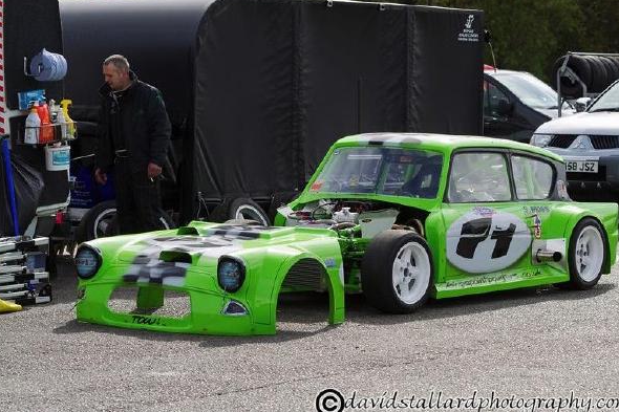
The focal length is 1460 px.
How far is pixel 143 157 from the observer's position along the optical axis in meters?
12.8

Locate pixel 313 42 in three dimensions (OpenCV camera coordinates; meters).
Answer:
(0.04, -1.68, 14.97)

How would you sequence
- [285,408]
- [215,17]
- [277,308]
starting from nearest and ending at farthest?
[285,408] → [277,308] → [215,17]

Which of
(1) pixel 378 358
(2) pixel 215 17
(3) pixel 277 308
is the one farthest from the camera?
(2) pixel 215 17

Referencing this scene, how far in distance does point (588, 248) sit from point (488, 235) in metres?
1.25

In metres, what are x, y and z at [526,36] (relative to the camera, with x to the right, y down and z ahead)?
(5.36, -4.21, 36.14)

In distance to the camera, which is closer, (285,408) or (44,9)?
(285,408)

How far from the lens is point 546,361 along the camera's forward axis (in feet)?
29.4

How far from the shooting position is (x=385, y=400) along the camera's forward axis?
7790 millimetres

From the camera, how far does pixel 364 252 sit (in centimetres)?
1072

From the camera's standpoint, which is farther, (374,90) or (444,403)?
(374,90)

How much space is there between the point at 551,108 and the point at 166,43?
32.2ft

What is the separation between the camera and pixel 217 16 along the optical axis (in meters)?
13.8

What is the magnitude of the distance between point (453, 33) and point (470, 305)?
6353 mm

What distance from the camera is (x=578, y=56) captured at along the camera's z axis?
863 inches

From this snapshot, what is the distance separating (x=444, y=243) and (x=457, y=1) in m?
24.7

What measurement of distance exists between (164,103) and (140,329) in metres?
4.02

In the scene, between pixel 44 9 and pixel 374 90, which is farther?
pixel 374 90

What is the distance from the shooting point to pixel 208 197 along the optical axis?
13924 millimetres

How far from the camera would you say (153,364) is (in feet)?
28.8

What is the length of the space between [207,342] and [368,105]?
6699 mm

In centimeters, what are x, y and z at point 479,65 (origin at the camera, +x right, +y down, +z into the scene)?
(204, -168, 1748)

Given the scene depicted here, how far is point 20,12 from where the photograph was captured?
11900 mm
